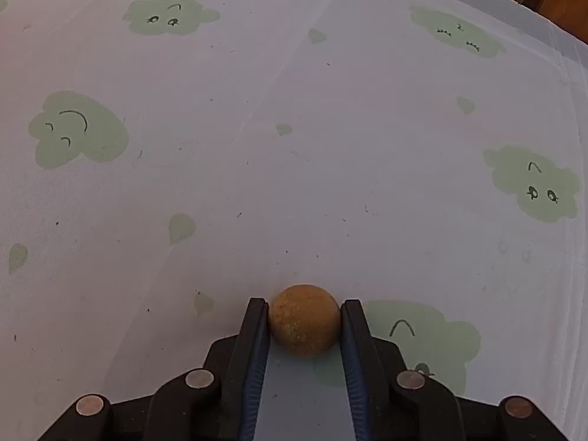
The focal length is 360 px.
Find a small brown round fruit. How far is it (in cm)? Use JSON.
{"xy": [304, 320], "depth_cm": 10.9}
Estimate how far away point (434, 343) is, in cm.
12.4
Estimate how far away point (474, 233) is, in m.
0.146
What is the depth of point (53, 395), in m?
0.098
